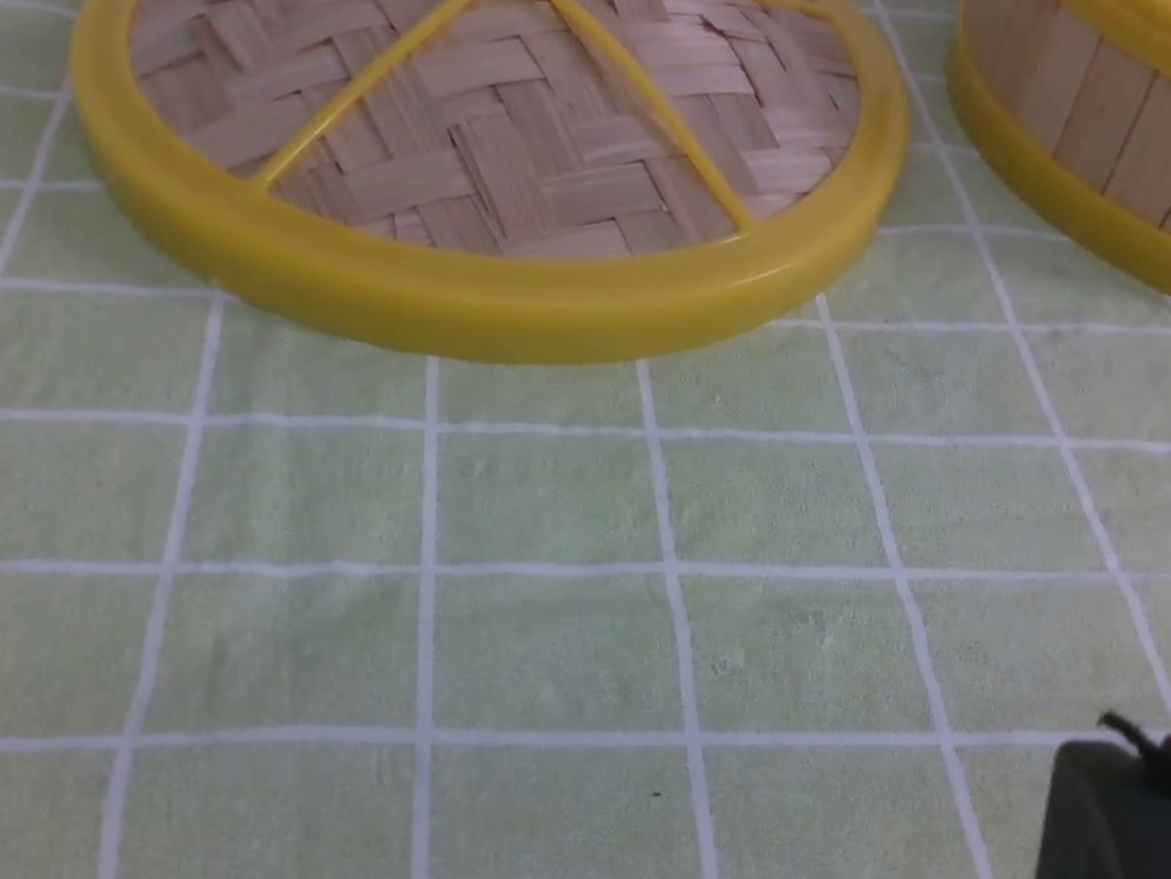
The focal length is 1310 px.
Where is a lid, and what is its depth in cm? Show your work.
Pixel: (505, 152)
Edge pixels: (157, 112), (857, 112)
Size in the image = 857 - 157 = 700 px
Actual size ~ 17.6 cm
Distance = focal length * actual size / size in the image = 1310 * 17.6 / 700 = 32.9 cm
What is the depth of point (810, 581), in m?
0.26
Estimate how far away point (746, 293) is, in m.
0.30
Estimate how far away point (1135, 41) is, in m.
0.32
